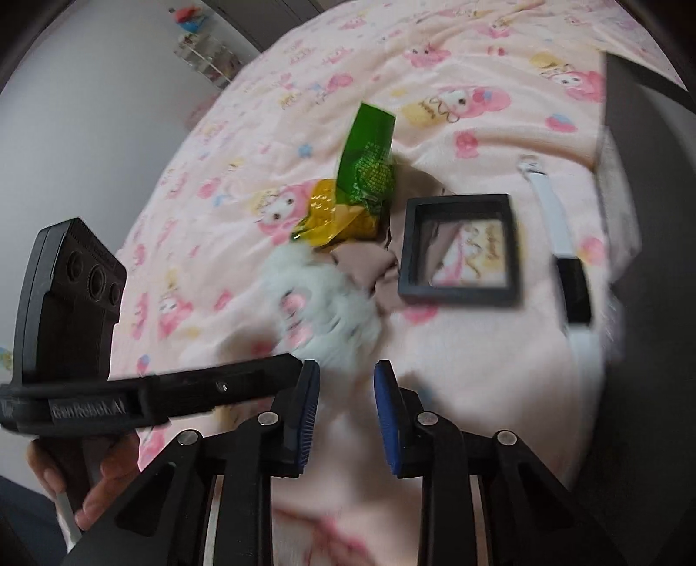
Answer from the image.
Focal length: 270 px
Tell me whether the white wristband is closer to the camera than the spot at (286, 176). Yes
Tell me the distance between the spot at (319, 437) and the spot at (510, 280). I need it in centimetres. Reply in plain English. The distance is about 13.8 cm.
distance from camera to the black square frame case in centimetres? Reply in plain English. Roughly 15.2 cm from the viewpoint.
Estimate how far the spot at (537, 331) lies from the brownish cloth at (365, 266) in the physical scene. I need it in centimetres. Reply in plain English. Best guess: 11.0 cm.
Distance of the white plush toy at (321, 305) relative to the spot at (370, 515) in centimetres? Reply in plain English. ~12.5 cm
